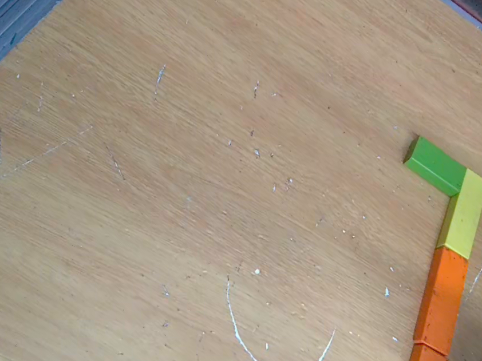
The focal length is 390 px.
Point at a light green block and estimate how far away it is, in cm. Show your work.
Position in the image: (425, 160)
Opposite edges: (409, 148), (461, 185)
Size in the image = sqrt((461 - 409)**2 + (185 - 148)**2) = 64 px
Actual size ~ 6.4 cm
Distance = focal length * actual size / size in the image = 390 * 6.4 / 64 = 39.0 cm
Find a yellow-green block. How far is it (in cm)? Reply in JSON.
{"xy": [467, 203], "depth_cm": 38.8}
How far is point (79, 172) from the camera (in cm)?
29.1
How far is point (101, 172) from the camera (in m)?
0.296
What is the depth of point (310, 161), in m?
0.357
